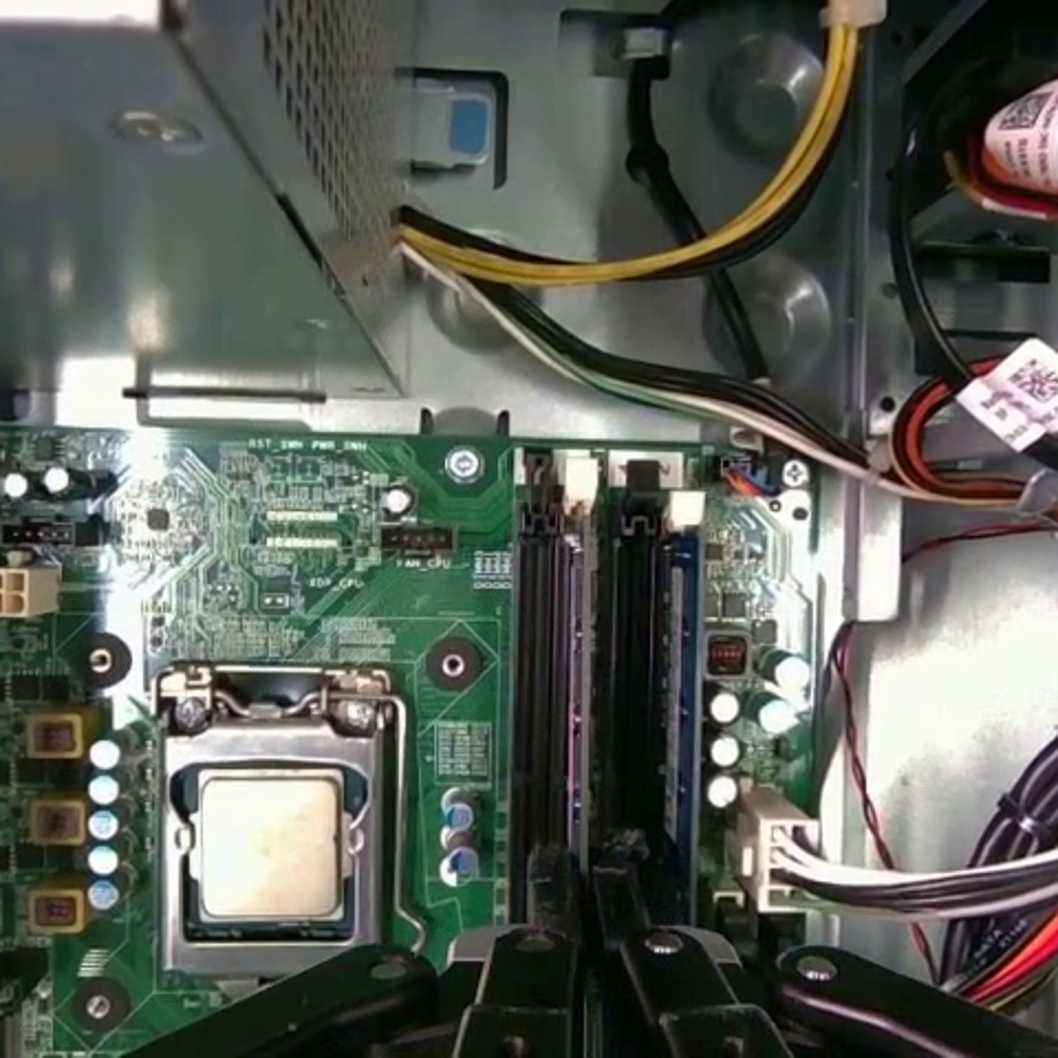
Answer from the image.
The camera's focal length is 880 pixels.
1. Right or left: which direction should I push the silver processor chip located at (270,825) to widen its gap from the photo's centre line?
Left.
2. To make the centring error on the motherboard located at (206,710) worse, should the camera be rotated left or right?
Right.
